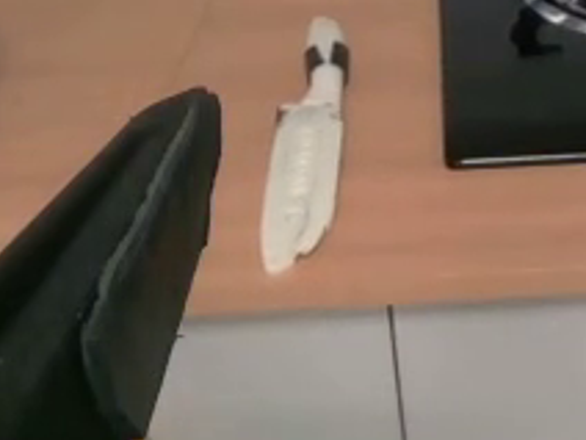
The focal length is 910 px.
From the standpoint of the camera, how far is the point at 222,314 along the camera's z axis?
0.492 meters

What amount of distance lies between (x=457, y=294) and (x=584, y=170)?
12.3cm

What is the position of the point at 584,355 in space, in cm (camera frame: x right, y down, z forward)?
(16.6, 7.9, 50.4)

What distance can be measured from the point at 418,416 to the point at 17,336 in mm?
481

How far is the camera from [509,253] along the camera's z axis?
0.480m

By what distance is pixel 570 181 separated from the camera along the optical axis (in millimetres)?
517

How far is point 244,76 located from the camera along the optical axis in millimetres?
665

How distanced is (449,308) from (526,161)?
112 millimetres

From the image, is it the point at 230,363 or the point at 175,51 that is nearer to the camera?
the point at 230,363

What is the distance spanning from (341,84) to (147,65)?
0.527 feet

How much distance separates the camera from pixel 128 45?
28.61 inches

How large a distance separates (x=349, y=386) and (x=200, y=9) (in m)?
0.367

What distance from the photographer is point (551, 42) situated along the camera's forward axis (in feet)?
2.102

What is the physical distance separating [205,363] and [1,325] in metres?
0.436

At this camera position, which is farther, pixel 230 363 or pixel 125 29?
pixel 125 29

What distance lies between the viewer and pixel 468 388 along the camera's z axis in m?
0.531

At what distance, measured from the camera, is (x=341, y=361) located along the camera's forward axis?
0.519 m

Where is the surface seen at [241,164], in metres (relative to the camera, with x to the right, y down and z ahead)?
(-0.028, -0.034, 0.574)

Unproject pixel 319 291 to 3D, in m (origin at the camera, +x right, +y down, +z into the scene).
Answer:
(0.016, 0.037, 0.480)

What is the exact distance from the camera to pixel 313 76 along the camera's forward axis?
619 mm
